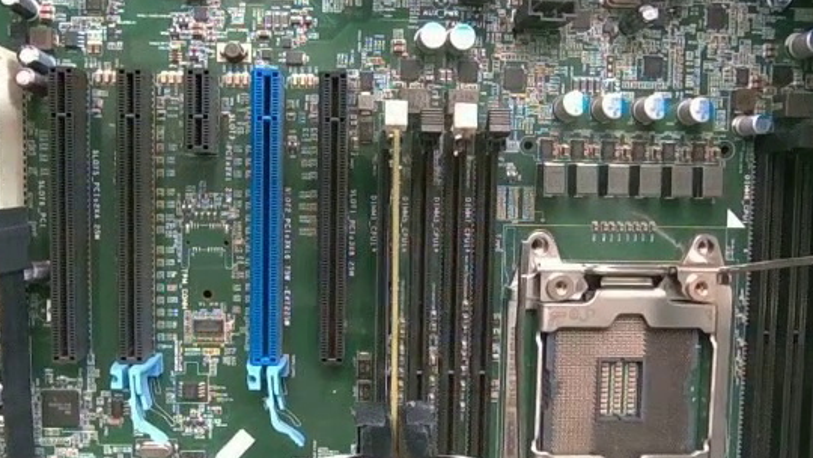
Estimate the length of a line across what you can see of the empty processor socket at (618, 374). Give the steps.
Actual size ≈ 6.6 cm
Endpoints: (538, 374), (729, 374)
Apparent size = 729 − 538 = 191 px
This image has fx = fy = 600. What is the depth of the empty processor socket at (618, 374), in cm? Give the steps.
Distance from the camera = focal length × actual size / apparent size = 600 × 6.6 / 191 = 20.7 cm
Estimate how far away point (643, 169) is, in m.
0.189
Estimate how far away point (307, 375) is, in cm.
19.3
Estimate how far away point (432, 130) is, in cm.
17.1
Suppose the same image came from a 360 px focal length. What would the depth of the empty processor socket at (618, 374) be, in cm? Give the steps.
Distance from the camera = focal length × actual size / apparent size = 360 × 6.6 / 191 = 12.4 cm
